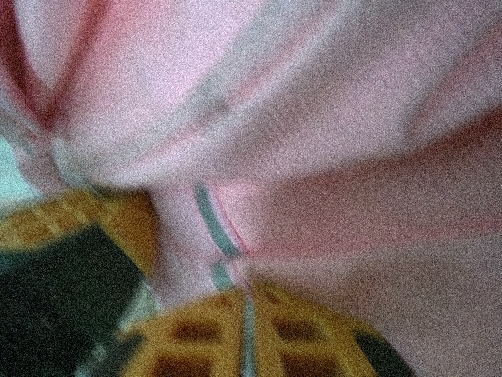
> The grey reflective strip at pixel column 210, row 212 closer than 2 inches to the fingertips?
yes
